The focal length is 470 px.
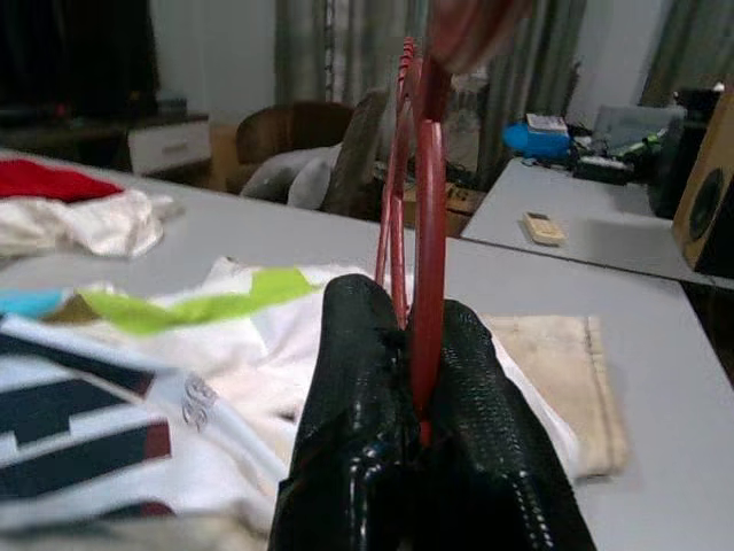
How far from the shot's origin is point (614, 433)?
0.350m

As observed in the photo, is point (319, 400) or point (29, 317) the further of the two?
point (29, 317)

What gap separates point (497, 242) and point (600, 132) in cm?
77.4

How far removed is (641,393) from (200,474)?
379 mm

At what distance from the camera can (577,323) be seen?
0.451 m

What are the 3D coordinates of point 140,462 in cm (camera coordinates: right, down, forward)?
(-11.2, 9.2, 22.7)

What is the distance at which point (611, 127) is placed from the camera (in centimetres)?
126.5

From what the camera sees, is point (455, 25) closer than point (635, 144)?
Yes

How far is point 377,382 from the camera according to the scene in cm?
6.1

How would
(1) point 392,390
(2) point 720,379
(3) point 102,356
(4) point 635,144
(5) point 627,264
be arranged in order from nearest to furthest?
(1) point 392,390
(3) point 102,356
(2) point 720,379
(5) point 627,264
(4) point 635,144

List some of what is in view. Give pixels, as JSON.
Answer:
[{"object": "red wire", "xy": [427, 229]}]

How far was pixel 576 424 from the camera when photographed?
352 millimetres

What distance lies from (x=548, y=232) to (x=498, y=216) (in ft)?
0.419

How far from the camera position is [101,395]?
24.2cm

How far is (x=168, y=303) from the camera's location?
41.7 cm

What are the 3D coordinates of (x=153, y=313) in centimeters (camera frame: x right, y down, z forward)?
(-17.6, 3.3, 37.7)

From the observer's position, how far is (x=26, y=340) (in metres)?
0.260

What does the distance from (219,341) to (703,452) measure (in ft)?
1.278
